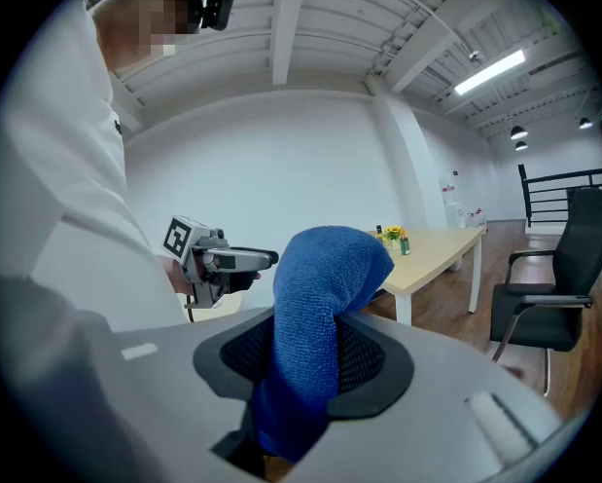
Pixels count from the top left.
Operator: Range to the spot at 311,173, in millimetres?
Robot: 1416 millimetres
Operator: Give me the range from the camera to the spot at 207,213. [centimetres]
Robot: 126.4 centimetres
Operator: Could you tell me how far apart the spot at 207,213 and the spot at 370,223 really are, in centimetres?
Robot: 170.4 centimetres
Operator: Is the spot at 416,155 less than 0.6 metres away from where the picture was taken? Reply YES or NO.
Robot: NO
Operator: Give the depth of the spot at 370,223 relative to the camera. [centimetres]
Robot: 155.8 centimetres
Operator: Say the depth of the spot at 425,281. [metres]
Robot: 0.521 metres
